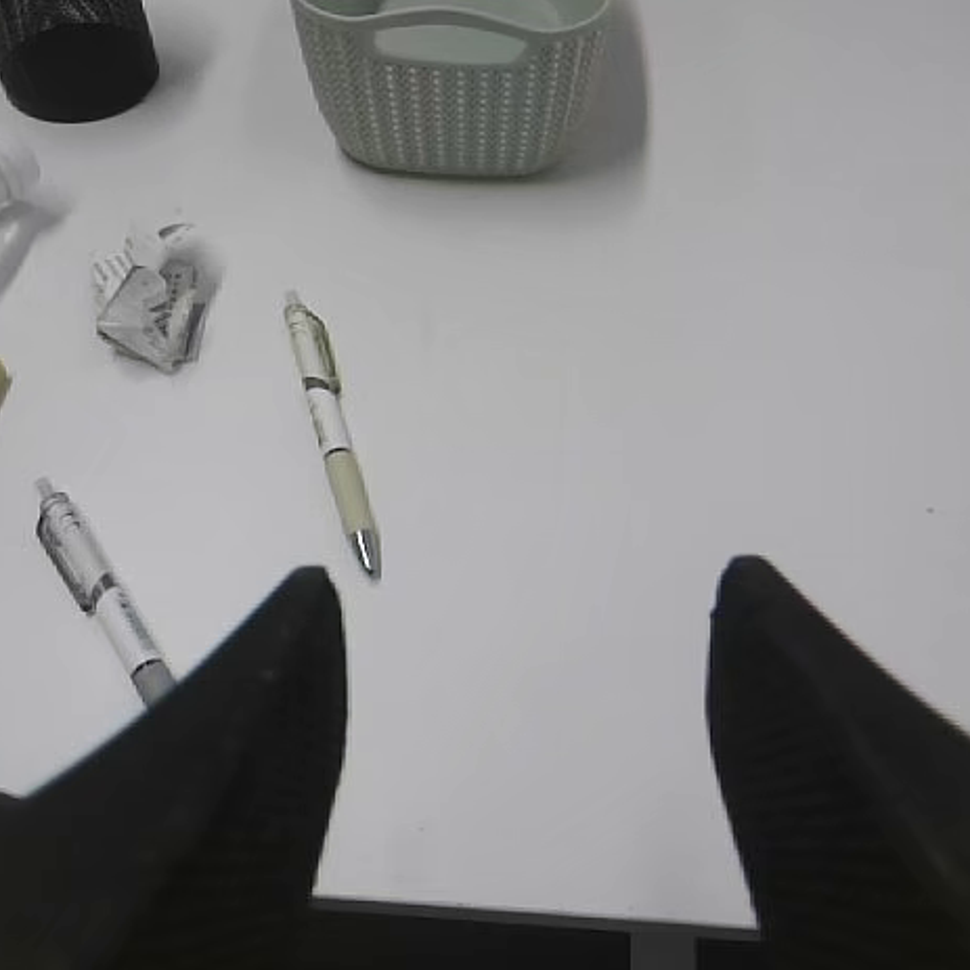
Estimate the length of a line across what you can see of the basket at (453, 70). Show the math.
Real size ~ 13.0 cm
Edge pixels: (309, 71), (596, 71)
Size in pixels = 596 - 309 = 287 px
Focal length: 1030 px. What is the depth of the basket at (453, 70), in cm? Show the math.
Distance = focal length * real size / size in pixels = 1030 * 13.0 / 287 = 46.7 cm
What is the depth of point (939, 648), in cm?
37.8
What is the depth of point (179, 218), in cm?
48.7
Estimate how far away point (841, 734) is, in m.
0.082
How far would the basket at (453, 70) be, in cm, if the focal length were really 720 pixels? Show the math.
Distance = focal length * real size / size in pixels = 720 * 13.0 / 287 = 32.6 cm
